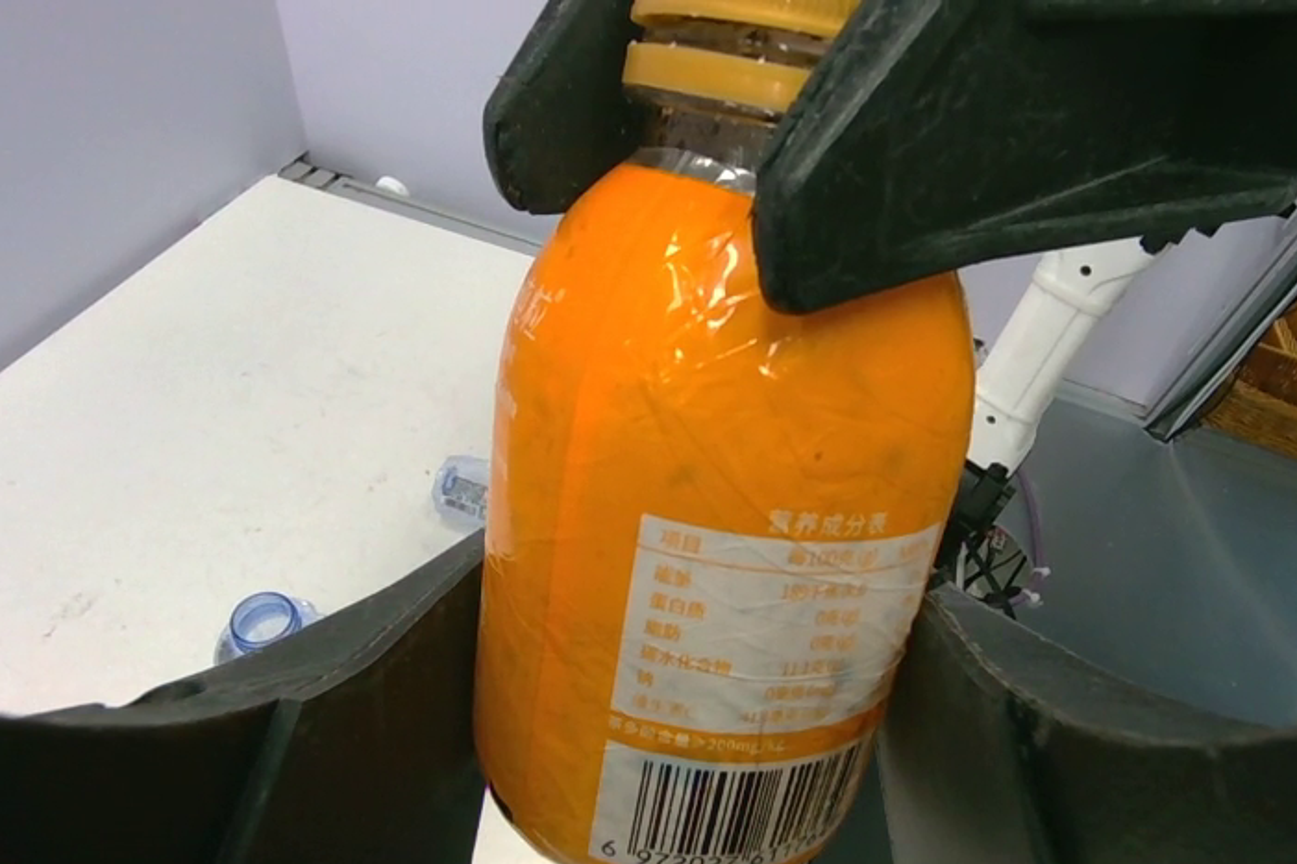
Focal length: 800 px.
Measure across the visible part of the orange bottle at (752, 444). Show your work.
Actual size ≈ 5.5 cm
Opposite edges: (494, 426), (963, 459)
Apparent size = √((963 − 494)² + (459 − 426)²) = 470 px
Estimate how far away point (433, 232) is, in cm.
88.2
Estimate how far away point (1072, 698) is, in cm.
7.2
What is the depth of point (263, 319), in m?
0.750
